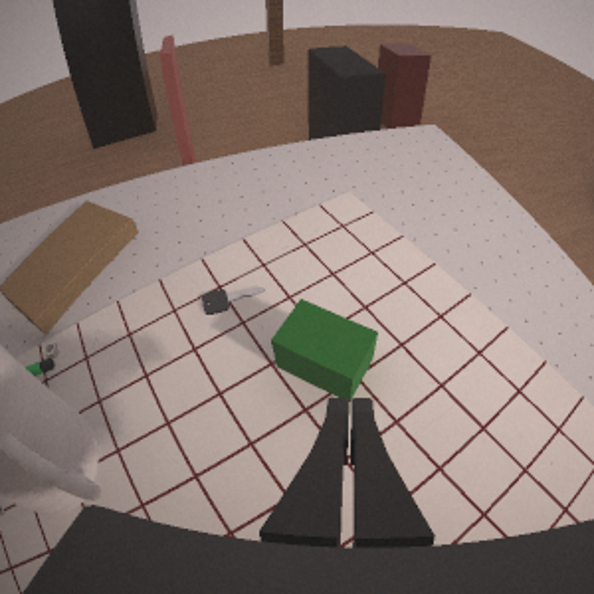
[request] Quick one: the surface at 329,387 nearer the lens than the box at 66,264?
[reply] yes
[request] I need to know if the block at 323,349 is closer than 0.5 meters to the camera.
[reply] yes
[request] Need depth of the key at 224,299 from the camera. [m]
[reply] 0.304
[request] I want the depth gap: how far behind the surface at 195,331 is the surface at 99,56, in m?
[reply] 1.400
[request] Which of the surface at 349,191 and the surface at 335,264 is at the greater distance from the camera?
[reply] surface at 349,191
